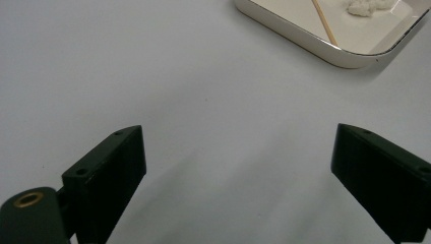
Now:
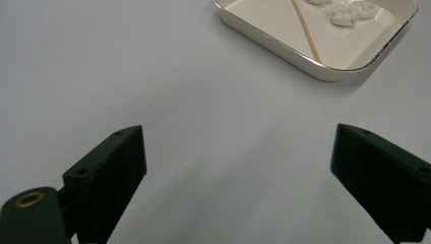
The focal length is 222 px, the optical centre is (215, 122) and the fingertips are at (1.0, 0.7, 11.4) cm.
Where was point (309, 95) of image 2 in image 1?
[327, 81]
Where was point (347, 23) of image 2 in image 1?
[364, 13]
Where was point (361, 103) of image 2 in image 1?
[381, 90]
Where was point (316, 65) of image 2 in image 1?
[334, 49]
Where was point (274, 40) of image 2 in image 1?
[293, 24]
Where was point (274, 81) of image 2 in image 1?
[291, 67]
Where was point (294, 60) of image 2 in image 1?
[311, 46]
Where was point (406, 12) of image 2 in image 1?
[423, 4]
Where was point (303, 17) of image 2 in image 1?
[319, 6]
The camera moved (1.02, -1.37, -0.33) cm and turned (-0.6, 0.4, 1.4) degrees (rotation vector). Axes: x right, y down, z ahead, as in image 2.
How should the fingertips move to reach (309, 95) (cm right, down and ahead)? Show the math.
Same point in image 1: (327, 81)
Lens distortion: small
With the camera's turn undone = (327, 81) rotated by (0.6, -0.4, -1.4) degrees = (324, 76)
Disparity in y = 76 - 95 = -19 px
Pixels from centre = 76 - 122 = -46 px
Depth = (focal length × move down - pixels from centre × move ahead) / disparity = (222 × (-1.37) - (-46) × (-0.33)) / (-19) = (-304.14 - 15.18) / (-19) = -319.32 / (-19) = 16.8 cm
Right of the camera = (x - centre x) × depth / focal length = (309 - 215) × 16.8 / 222 = 7.1 cm
Down from the camera = (y - centre y) × depth / focal length = (95 - 122) × 16.8 / 222 = -2.0 cm
Offset = (right, down, depth) - fingertips = (7.1, -2.0, 16.8) - (1.0, 0.7, 11.4) = (6.1, -2.7, 5.4) cm
Is that point where the fingertips would close? no
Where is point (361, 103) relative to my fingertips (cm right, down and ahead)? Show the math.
Same point in image 1: (381, 90)
Lens distortion: small
With the camera's turn undone = (381, 90) rotated by (0.6, -0.4, -1.4) degrees = (378, 84)
Disparity in y = 84 - 103 = -19 px
Pixels from centre = 84 - 122 = -38 px
Depth = (focal length × move down - pixels from centre × move ahead) / disparity = (222 × (-1.37) - (-38) × (-0.33)) / (-19) = (-304.14 - 12.54) / (-19) = -316.68 / (-19) = 16.7 cm
Right of the camera = (x - centre x) × depth / focal length = (361 - 215) × 16.7 / 222 = 11.0 cm
Down from the camera = (y - centre y) × depth / focal length = (103 - 122) × 16.7 / 222 = -1.4 cm
Offset = (right, down, depth) - fingertips = (11.0, -1.4, 16.7) - (1.0, 0.7, 11.4) = (10.0, -2.1, 5.3) cm
Is that point where the fingertips would close? no
